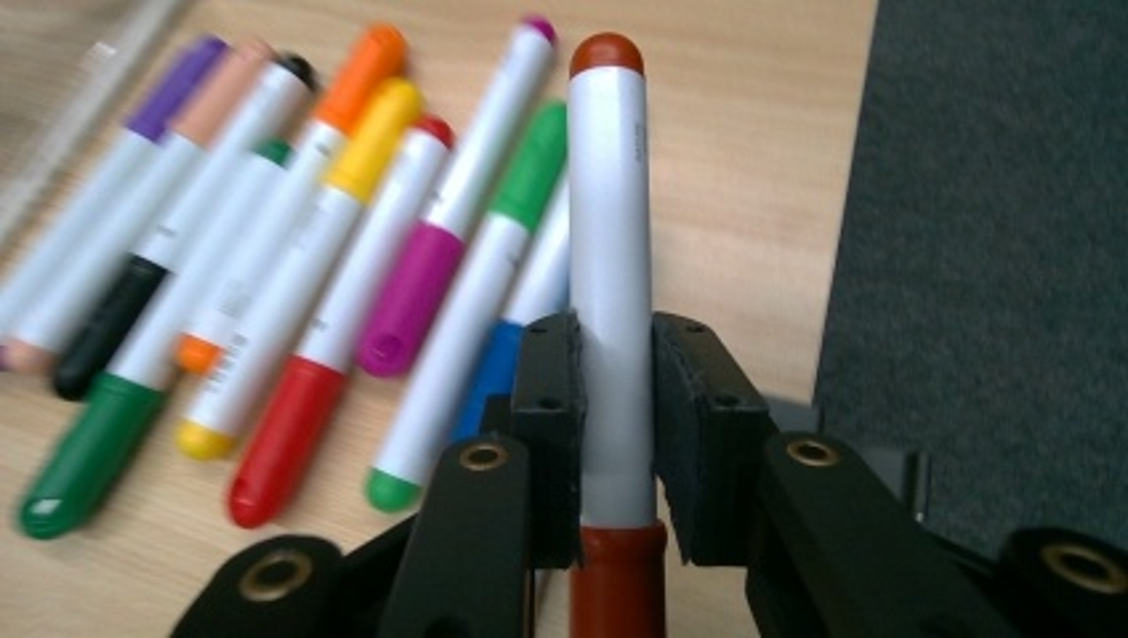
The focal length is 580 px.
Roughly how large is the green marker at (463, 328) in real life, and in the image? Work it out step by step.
Physical span ≈ 13.4 cm
Edge pixels: (386, 508), (561, 102)
Span in the image = √((561 - 386)² + (508 - 102)²) = 442 px
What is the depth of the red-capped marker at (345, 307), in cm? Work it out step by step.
Physical span ≈ 13.4 cm
Edge pixels: (246, 524), (433, 119)
Span in the image = √((433 - 246)² + (524 - 119)²) = 446 px
Distance from the camera = focal length × physical span / span in the image = 580 × 13.4 / 446 = 17.4 cm
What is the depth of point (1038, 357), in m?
0.770
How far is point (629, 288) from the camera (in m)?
0.107
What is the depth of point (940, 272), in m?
0.826
